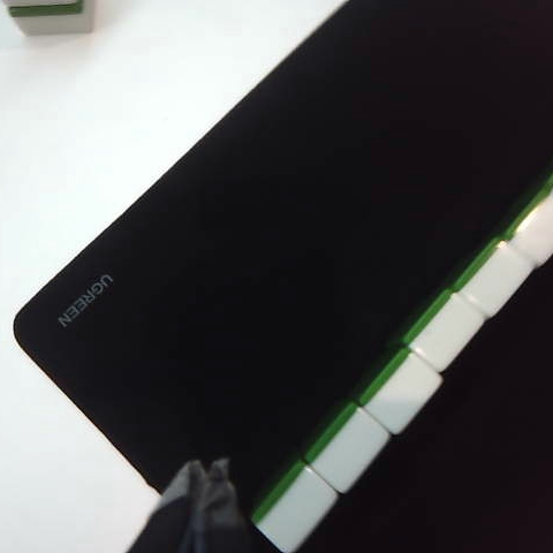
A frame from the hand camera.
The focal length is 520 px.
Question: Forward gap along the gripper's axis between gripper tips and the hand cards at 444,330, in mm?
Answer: Close to 124 mm.

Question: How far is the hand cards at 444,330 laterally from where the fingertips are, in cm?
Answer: That's 9.1 cm to the right.

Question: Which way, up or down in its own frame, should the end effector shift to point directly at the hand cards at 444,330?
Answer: It's down.

